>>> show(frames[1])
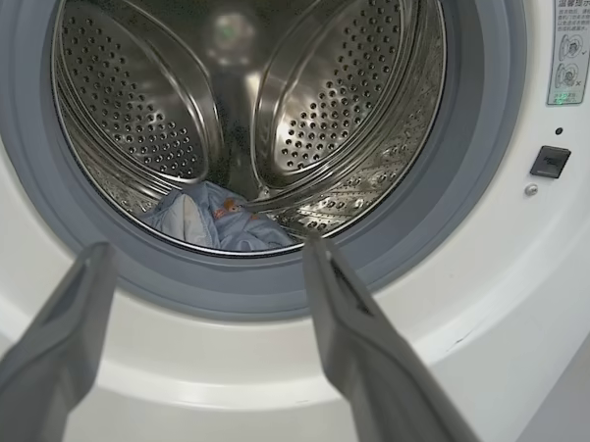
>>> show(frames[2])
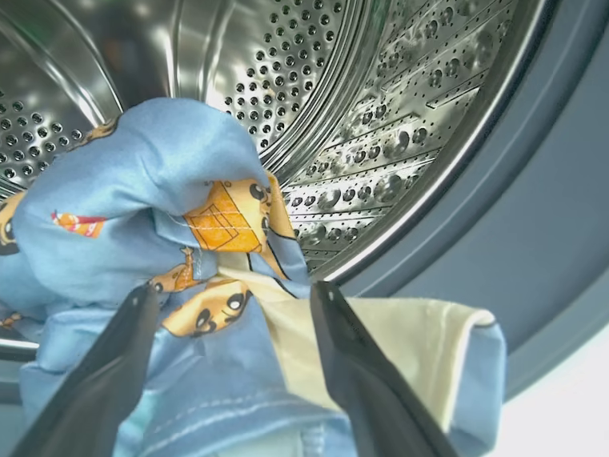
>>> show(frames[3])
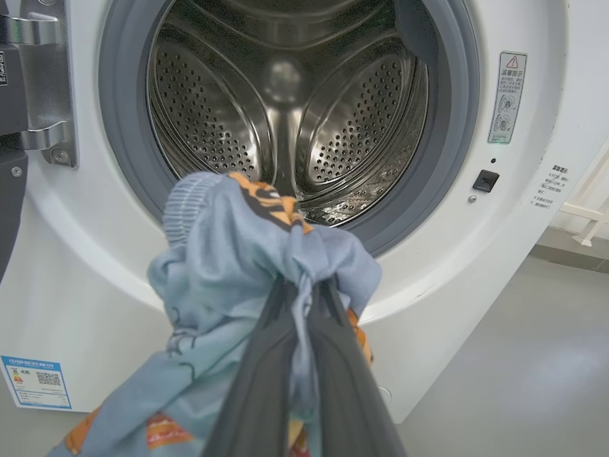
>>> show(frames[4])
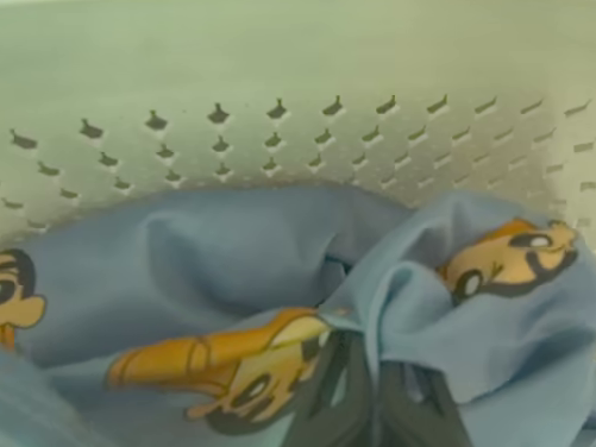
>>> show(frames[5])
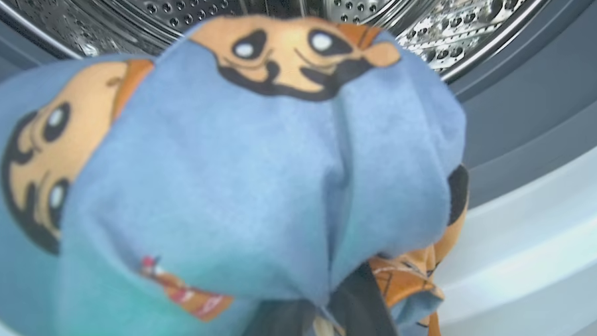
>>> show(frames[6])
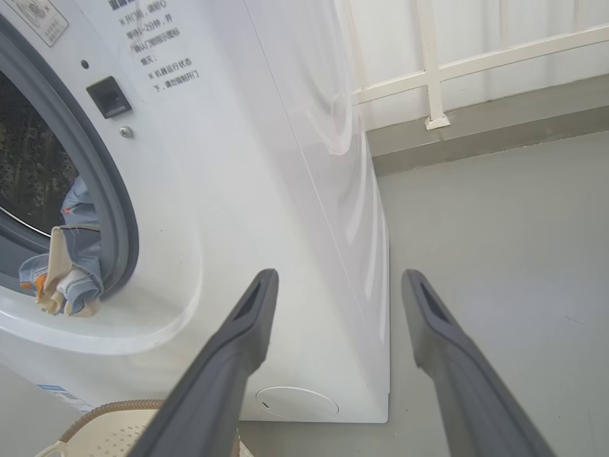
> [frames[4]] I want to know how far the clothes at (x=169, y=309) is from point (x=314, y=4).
0.063 meters
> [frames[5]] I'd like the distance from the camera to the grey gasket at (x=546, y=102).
0.125 meters
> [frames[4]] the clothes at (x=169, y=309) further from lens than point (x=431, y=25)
Yes
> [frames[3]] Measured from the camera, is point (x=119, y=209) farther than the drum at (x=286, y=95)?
No
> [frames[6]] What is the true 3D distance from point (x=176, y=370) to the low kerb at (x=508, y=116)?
0.929 meters
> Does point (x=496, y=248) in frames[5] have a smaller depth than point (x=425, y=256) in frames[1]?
Yes
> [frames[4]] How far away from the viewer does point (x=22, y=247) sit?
0.120 meters
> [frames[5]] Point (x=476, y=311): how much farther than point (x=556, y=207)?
0.025 meters
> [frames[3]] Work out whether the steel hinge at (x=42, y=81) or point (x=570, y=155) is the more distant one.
Point (x=570, y=155)
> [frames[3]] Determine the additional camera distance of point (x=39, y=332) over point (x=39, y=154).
0.090 meters
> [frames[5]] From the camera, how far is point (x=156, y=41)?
0.398 meters
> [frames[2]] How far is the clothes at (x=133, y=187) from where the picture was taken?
0.135 meters
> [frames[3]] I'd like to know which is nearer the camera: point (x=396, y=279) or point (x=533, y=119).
Point (x=533, y=119)
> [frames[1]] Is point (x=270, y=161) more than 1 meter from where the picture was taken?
No
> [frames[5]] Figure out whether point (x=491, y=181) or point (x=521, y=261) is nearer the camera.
Point (x=491, y=181)
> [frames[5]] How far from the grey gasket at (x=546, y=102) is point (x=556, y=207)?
0.056 meters
